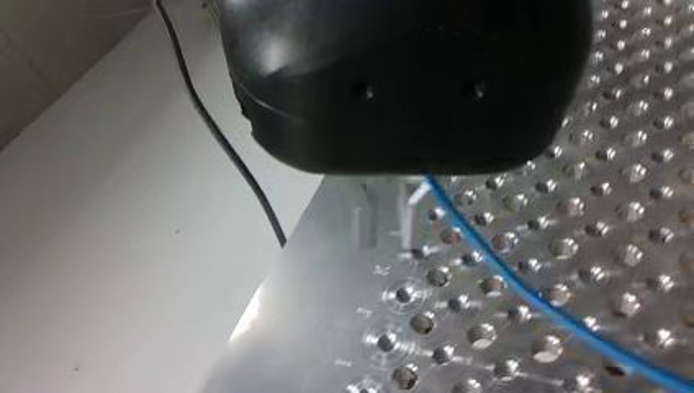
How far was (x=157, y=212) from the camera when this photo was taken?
1.398m

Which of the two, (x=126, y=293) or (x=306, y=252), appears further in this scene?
(x=126, y=293)

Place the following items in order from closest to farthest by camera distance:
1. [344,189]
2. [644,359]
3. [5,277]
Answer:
[644,359], [344,189], [5,277]

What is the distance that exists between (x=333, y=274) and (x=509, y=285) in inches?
2.70

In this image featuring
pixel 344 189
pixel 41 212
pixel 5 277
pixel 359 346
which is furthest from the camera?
pixel 41 212

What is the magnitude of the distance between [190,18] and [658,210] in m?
2.483

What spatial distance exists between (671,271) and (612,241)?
2.0 cm

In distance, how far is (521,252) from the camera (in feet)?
0.601

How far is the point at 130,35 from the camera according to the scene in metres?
2.387

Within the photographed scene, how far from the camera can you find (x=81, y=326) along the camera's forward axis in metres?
1.179

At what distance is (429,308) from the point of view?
0.586ft

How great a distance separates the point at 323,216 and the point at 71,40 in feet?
7.383

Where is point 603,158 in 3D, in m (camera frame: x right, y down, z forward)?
(0.102, -0.022, 0.204)

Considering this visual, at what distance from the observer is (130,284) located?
1230 millimetres

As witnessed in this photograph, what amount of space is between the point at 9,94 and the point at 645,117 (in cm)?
218.0

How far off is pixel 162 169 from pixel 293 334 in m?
1.468

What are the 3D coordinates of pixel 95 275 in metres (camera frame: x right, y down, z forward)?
(-0.660, 0.164, 1.284)

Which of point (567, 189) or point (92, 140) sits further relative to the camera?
point (92, 140)

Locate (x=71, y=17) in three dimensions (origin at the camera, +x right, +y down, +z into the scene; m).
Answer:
(-1.143, -0.792, 2.025)

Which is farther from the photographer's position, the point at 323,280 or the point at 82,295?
the point at 82,295

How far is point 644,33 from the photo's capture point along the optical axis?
249mm

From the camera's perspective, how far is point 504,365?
15.7 centimetres

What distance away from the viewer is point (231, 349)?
190 mm
